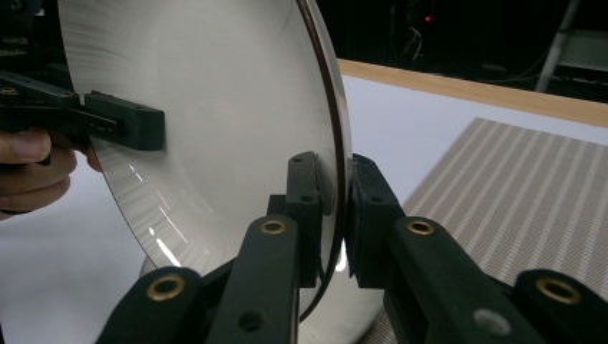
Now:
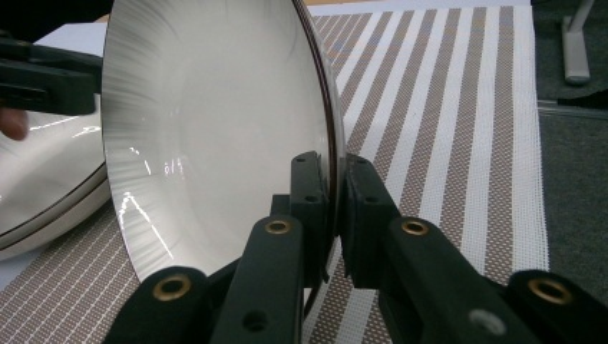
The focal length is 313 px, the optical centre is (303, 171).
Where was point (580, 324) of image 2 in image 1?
on the gripper
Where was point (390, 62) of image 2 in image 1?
out of view
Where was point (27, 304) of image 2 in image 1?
out of view
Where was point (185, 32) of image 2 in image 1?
out of view
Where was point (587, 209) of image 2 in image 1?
out of view
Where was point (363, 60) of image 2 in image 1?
out of view
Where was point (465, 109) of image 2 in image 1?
out of view
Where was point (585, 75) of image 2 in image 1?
out of view
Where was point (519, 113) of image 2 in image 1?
out of view
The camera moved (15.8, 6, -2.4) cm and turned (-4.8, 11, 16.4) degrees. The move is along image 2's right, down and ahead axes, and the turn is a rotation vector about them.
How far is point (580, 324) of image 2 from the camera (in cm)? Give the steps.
Match in image 1: it moves with the camera, so can't triangulate
Depth by eye ≈ 4.8 cm
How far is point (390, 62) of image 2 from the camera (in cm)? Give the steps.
Match in image 1: out of view, so can't triangulate
Depth by eye ≈ 27.5 cm
